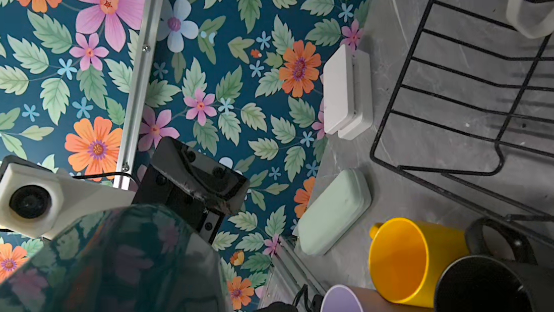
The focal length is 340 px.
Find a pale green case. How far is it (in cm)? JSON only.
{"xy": [333, 210], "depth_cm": 56.0}
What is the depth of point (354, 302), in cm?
37.4
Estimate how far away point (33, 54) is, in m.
0.603
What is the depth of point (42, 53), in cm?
60.6
